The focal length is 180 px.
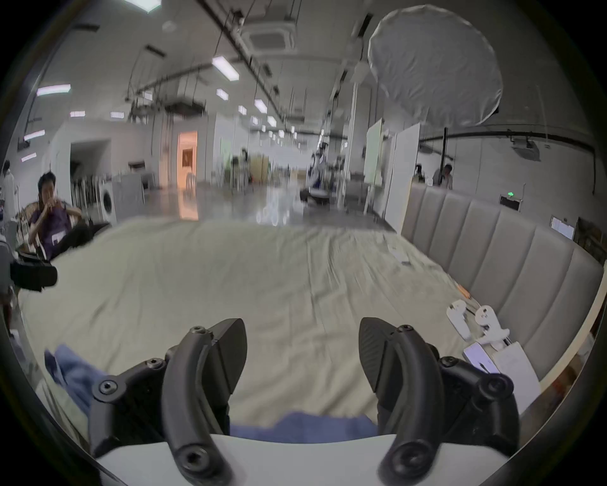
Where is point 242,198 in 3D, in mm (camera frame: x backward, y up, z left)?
(-4508, 1198, 1636)

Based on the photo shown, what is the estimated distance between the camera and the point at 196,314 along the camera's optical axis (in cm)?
35.6

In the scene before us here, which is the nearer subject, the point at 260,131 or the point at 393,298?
the point at 393,298

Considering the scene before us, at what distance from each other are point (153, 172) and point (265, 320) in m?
8.04

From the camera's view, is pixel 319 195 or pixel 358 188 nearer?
pixel 319 195

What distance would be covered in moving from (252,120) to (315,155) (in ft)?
14.41

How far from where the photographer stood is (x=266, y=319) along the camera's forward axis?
1.260 feet

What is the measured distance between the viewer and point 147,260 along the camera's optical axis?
0.52 m

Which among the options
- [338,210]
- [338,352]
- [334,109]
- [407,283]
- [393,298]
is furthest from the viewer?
[334,109]

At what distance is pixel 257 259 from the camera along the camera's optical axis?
638 mm

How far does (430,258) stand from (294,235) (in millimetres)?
696

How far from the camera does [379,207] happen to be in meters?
3.69

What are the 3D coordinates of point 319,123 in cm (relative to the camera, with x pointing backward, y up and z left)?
(-649.5, 503.7, -66.2)

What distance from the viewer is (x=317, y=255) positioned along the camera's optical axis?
70.8 centimetres

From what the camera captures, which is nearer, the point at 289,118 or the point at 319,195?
the point at 319,195

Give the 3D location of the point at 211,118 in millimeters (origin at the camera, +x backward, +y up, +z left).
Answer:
(-5360, 4938, 3626)

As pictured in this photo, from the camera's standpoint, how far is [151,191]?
198.49 inches

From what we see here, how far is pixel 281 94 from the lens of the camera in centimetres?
576.2

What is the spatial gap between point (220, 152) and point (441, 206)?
7705 millimetres

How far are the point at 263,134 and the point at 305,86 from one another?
8.707 ft

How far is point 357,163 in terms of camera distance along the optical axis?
5.24 m

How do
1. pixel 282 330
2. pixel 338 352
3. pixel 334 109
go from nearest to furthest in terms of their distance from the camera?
1. pixel 338 352
2. pixel 282 330
3. pixel 334 109

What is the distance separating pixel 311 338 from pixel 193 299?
0.31m
